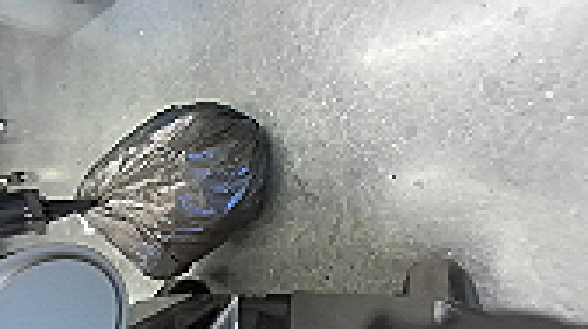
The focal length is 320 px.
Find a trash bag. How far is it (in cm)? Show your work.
Pixel: (187, 194)
Opposite edges: (109, 241), (253, 123)
Size in the image = √((253 - 109)² + (241 - 123)²) = 186 px
Real size ≈ 31.9 cm
Depth = focal length × real size / size in the image = 320 × 31.9 / 186 = 54.9 cm
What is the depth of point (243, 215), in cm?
58.2
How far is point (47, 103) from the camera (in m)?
1.293
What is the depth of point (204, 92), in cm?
77.1
